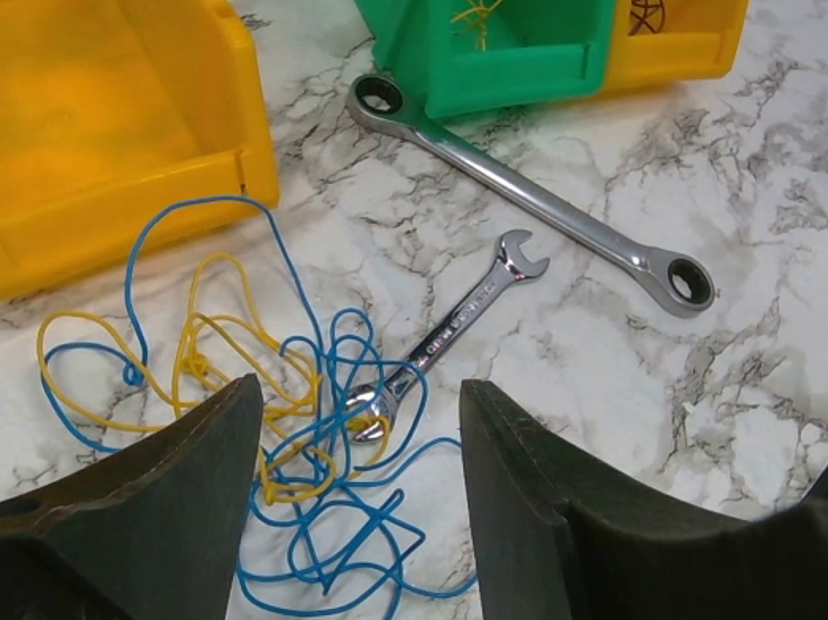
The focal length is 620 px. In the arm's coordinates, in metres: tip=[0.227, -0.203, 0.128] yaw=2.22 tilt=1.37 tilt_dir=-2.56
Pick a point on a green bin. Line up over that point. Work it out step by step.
Green bin: at (506, 81)
Going straight down, the gripper lands at: (293, 494)
Gap right in the picture ~ 0.093 m
Gap up in the picture ~ 0.213 m
Picture right, in the arm's axes = (cos(yaw), sin(yaw)) = (cos(2.22), sin(2.22)) = (-0.605, 0.797)
Picture up, in the arm's axes = (-sin(yaw), cos(yaw)) = (-0.797, -0.605)
Move = gap right * picture right + gap up * picture up = 0.093 * (-0.605, 0.797) + 0.213 * (-0.797, -0.605) = (-0.226, -0.055) m
Target = tip + move = (0.227, -0.203) + (-0.226, -0.055) = (0.001, -0.258) m
Distance to move = sqrt((-0.226)**2 + (-0.055)**2) = 0.233 m
Lined up before moving (within 0.02 m)? 0.233 >= 0.02, so no
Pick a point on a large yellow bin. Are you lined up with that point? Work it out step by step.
Large yellow bin: at (103, 222)
Going straight down, the gripper lands at: (293, 494)
Gap right in the picture ~ -0.082 m
Gap up in the picture ~ 0.085 m
Picture right, in the arm's axes = (cos(yaw), sin(yaw)) = (cos(2.22), sin(2.22)) = (-0.605, 0.797)
Picture up, in the arm's axes = (-sin(yaw), cos(yaw)) = (-0.797, -0.605)
Move = gap right * picture right + gap up * picture up = -0.082 * (-0.605, 0.797) + 0.085 * (-0.797, -0.605) = (-0.018, -0.117) m
Target = tip + move = (0.227, -0.203) + (-0.018, -0.117) = (0.209, -0.320) m
Distance to move = sqrt((-0.018)**2 + (-0.117)**2) = 0.118 m
Lined up (within 0.02 m)? 0.118 >= 0.02, so no
